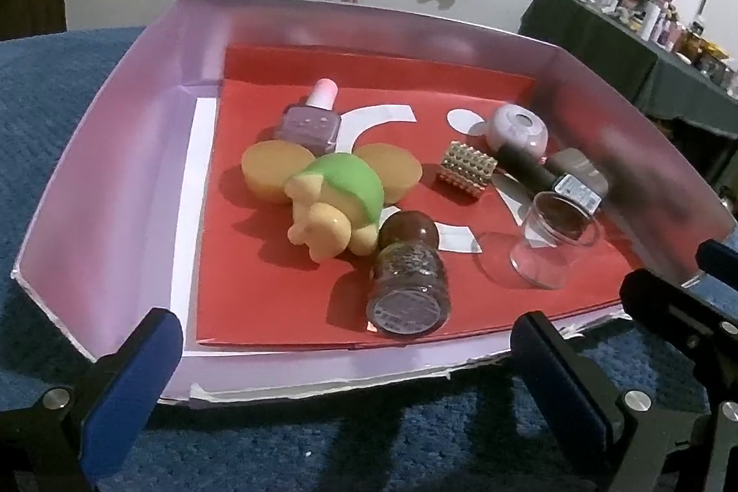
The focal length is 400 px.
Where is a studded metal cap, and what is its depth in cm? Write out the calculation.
Location: (468, 169)
Opposite edges: (442, 156), (491, 181)
Span in the image = sqrt((491 - 442)**2 + (181 - 156)**2) = 55 px
True span ~ 3.1 cm
Distance = focal length * true span / span in the image = 400 * 3.1 / 55 = 22.5 cm
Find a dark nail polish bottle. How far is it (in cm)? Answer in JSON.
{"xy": [542, 175], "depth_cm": 22.3}
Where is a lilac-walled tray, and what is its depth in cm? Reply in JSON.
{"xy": [109, 201], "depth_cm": 12.9}
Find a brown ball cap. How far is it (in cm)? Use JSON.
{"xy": [410, 228], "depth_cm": 16.2}
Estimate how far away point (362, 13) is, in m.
0.255
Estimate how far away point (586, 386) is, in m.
0.067
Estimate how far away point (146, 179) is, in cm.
17.8
